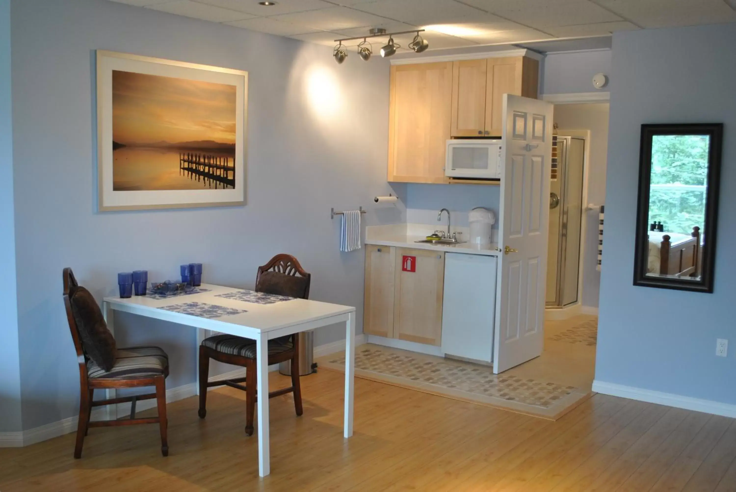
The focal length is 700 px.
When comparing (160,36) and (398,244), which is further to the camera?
(398,244)

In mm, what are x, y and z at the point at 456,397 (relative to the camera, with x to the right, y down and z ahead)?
(581, 1001, 4641)

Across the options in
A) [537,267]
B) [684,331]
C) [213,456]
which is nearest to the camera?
[213,456]

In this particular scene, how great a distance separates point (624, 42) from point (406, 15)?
1497 millimetres

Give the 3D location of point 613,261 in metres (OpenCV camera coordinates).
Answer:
(1.65, 0.10, 4.73)

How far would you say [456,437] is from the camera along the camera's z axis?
396cm

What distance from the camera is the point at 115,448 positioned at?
3.71 metres

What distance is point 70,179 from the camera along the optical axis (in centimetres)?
382

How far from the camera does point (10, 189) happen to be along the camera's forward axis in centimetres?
357

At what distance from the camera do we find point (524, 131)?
5215 mm

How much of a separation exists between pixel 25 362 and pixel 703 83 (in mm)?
4231

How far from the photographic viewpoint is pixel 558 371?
209 inches

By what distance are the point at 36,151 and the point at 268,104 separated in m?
1.73

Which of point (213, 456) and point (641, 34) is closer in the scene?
point (213, 456)

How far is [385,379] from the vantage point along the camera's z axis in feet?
16.4

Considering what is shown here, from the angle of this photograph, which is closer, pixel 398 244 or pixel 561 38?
pixel 561 38

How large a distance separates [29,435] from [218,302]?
46.9 inches

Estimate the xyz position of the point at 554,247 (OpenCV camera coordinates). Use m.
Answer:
(1.93, 0.01, 7.30)

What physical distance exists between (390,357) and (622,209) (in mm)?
2103

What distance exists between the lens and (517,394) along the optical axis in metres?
4.71

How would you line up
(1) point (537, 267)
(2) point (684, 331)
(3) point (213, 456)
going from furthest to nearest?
(1) point (537, 267) > (2) point (684, 331) > (3) point (213, 456)

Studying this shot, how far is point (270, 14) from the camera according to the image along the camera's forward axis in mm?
4215

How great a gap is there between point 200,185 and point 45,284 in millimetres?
1164
